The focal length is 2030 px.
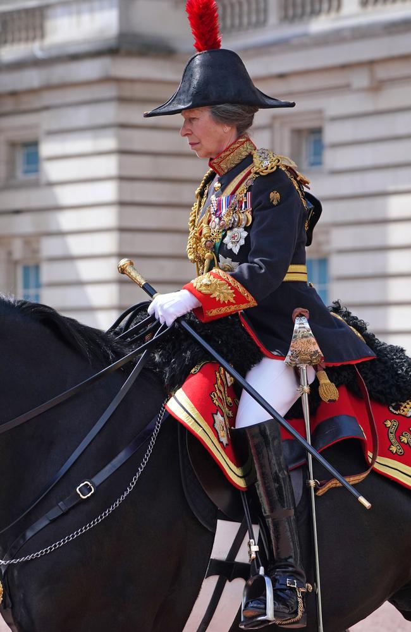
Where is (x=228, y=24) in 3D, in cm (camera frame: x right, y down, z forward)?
(42, -525, 3659)

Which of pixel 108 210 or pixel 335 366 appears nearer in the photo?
pixel 335 366

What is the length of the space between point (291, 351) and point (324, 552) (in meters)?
0.84

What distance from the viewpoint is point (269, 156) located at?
8.60 metres

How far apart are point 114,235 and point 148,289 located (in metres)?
28.6

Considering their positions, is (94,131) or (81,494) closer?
(81,494)

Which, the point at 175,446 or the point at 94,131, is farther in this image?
the point at 94,131

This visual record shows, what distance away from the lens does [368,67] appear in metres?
33.7

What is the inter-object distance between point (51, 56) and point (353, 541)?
99.0ft

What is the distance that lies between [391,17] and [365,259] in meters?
4.13

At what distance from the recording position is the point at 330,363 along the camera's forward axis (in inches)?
339

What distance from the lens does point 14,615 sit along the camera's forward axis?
23.9ft

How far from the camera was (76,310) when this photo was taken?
37531mm

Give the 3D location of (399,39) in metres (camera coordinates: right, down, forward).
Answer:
(3.14, -4.47, 32.87)

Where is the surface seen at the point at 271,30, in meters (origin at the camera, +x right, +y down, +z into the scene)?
(1.16, -5.01, 35.59)

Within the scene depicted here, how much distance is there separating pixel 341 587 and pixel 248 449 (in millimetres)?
743

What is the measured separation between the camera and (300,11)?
1377 inches

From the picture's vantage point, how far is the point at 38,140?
39.5m

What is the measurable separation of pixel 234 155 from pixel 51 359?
1358 millimetres

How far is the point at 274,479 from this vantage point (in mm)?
7922

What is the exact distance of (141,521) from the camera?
303 inches
